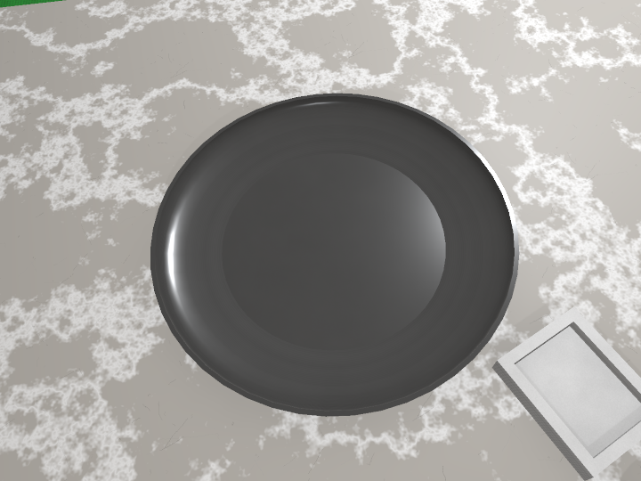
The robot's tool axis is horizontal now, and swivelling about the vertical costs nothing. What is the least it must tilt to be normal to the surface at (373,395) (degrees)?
65 deg
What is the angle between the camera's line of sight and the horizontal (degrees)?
61 deg
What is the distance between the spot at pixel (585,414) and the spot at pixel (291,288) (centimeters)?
20.4cm
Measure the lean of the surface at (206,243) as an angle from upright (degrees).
80 deg
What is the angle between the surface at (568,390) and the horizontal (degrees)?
0 deg
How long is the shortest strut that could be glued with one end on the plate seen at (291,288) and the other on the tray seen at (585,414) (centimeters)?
1.1cm
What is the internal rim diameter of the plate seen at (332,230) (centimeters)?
25.1cm
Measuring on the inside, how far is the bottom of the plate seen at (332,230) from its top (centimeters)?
1.8cm
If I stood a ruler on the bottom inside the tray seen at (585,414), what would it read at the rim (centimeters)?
0.8cm
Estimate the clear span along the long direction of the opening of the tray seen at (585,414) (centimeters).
6.7cm
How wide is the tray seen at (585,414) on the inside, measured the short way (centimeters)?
5.0cm
